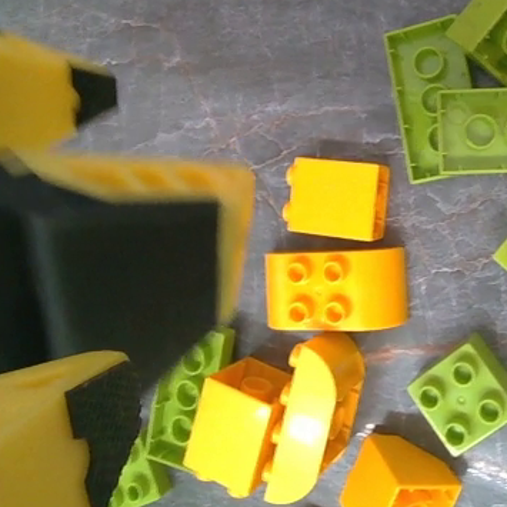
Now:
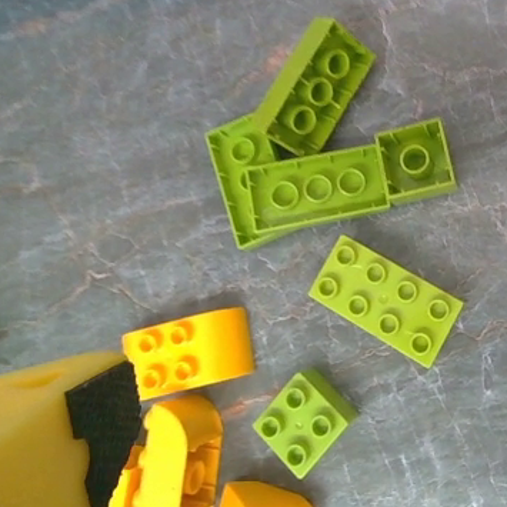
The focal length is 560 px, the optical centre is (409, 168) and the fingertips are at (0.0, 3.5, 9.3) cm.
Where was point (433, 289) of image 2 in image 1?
out of view
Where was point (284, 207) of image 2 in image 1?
[479, 147]
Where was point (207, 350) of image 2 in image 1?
[362, 294]
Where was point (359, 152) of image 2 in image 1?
out of view
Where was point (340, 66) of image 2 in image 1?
out of view
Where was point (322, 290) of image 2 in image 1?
out of view
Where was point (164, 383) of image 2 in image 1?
[311, 318]
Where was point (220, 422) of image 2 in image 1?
[363, 365]
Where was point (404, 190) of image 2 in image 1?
out of view
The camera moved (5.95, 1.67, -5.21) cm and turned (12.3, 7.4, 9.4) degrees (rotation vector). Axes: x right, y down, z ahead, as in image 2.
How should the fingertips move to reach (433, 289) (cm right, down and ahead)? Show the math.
Match in image 1: out of view, so can't triangulate
Estimated depth ~ 24.4 cm
Right of the camera = (x - centre x) * depth / focal length = (433 - 409) * 24.4 / 560 = 1.0 cm
Down from the camera = (y - centre y) * depth / focal length = (289 - 168) * 24.4 / 560 = 5.3 cm
From the fingertips = (right, down, depth) - fingertips = (1.0, 5.3, 24.4) - (0.0, 3.5, 9.3) = (1.0, 1.8, 15.1) cm
If I closed now, would that point be between the fingertips? no
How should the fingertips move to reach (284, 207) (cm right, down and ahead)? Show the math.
Match in image 1: (479, 147)
Lens distortion: small
Corrected for the turn = (479, 147) rotated by (-12.3, -7.4, -9.4) degrees = (412, 262)
Shift in x = 412 - 284 = 128 px
Pixels from centre = 412 - 409 = 3 px
Depth = (focal length * move right - pixels from centre * move ahead) / shift = (560 * 5.95 - 3 * (-5.21)) / 128 = (3332 - (-15.63)) / 128 = 3347.63 / 128 = 26.2 cm
Right of the camera = (x - centre x) * depth / focal length = (284 - 409) * 26.2 / 560 = -5.8 cm
Down from the camera = (y - centre y) * depth / focal length = (207 - 168) * 26.2 / 560 = 1.8 cm
From the fingertips = (right, down, depth) - fingertips = (-5.8, 1.8, 26.2) - (0.0, 3.5, 9.3) = (-5.8, -1.7, 16.9) cm
If I closed now, would that point be between the fingertips? no
